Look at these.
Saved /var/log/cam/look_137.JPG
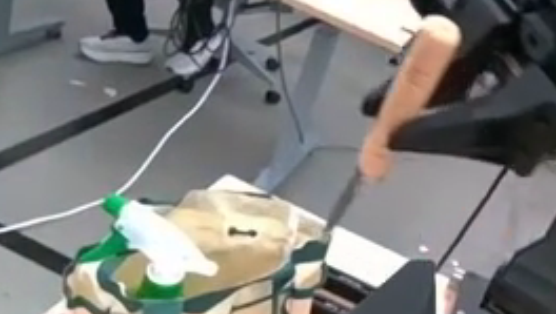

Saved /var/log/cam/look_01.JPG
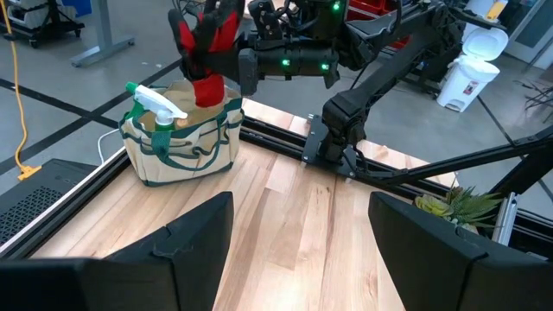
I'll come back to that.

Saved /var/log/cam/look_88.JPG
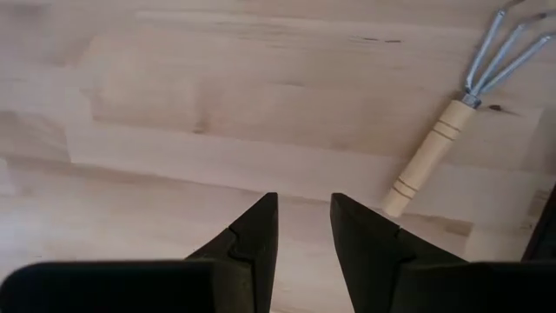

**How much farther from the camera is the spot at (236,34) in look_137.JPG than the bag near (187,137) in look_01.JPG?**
2.87 m

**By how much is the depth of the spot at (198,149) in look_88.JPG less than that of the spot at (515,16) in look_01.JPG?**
4.10 m

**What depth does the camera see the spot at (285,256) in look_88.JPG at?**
around 0.27 m

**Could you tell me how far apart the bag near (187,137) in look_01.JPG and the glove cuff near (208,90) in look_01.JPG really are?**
around 0.09 m

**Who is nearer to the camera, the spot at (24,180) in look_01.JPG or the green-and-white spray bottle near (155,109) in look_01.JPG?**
the green-and-white spray bottle near (155,109) in look_01.JPG

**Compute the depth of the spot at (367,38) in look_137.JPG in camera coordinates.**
around 1.99 m

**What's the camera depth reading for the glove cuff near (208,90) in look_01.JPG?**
around 0.45 m

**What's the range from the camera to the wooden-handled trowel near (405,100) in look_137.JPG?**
around 0.29 m

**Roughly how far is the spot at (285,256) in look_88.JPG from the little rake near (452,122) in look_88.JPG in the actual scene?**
around 0.18 m

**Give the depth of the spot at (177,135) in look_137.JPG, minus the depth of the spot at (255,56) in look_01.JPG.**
2.40 m

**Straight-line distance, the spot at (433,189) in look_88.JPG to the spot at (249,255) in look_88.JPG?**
around 0.20 m

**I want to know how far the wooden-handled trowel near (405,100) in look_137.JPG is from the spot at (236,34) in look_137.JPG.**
around 3.06 m

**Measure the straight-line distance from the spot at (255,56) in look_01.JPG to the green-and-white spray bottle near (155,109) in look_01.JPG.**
around 0.18 m

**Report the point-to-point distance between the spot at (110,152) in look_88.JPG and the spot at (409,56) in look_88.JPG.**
around 0.27 m

